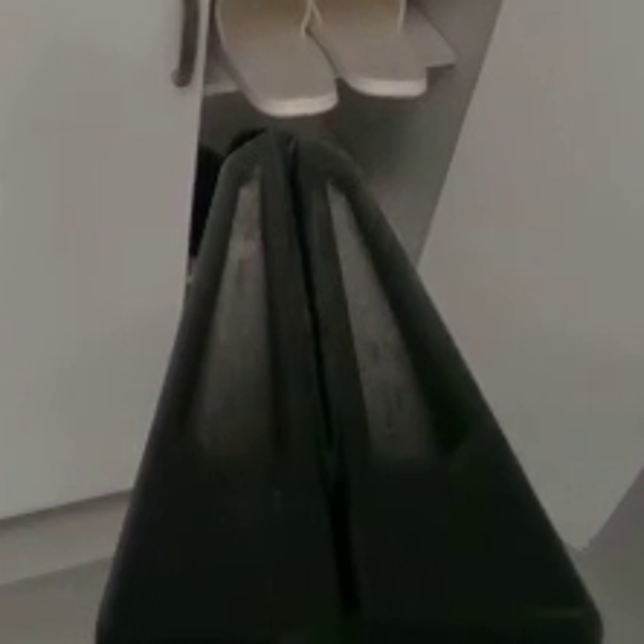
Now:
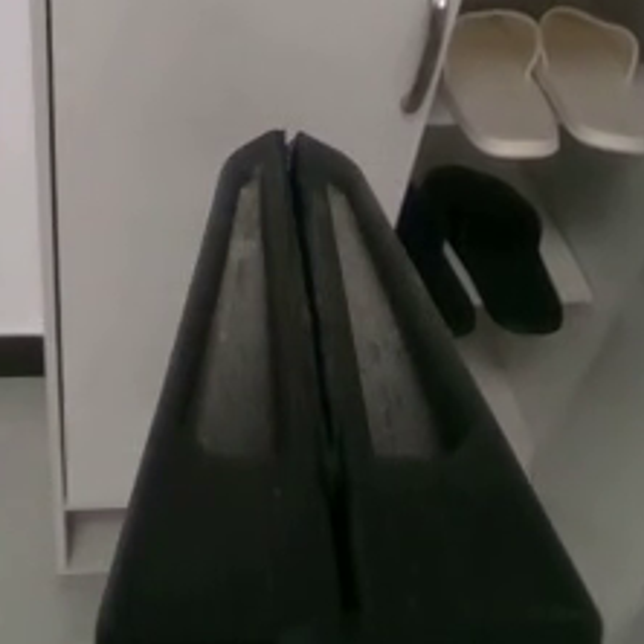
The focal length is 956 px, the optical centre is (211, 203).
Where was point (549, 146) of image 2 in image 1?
[329, 100]
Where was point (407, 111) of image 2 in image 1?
[180, 84]
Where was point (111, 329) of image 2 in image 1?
out of view
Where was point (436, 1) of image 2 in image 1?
out of view
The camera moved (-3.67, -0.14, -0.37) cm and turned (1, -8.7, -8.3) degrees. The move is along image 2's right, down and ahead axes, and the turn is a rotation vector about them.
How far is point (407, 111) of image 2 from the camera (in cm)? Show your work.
In image 1: (180, 84)
Lens distortion: small
With the camera's turn undone = (180, 84) rotated by (-1, 8.7, 8.3) degrees = (342, 107)
Parallax in x = 342 − 407 = -65 px
Pixels from centre = 342 − 211 = 131 px
Depth = (focal length × move right − pixels from centre × move ahead) ÷ parallax = (956 × (-3.67) − 131 × (-0.37)) ÷ (-65) = (-3508.52 − (-48.47)) ÷ (-65) = -3460.05 ÷ (-65) = 53.2 cm
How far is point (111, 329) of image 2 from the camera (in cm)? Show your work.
In image 1: out of view, so can't triangulate
Estimated depth ≈ 62.5 cm
